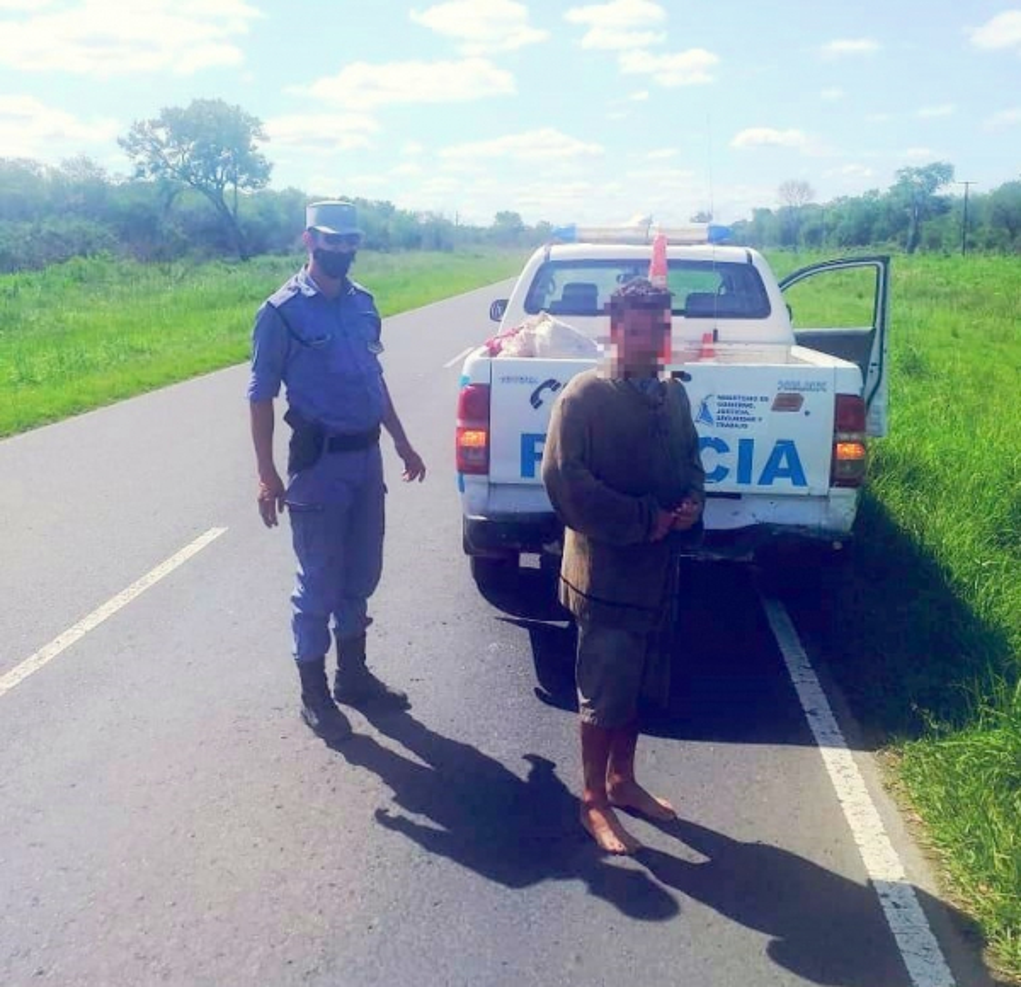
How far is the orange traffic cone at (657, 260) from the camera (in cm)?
534.2
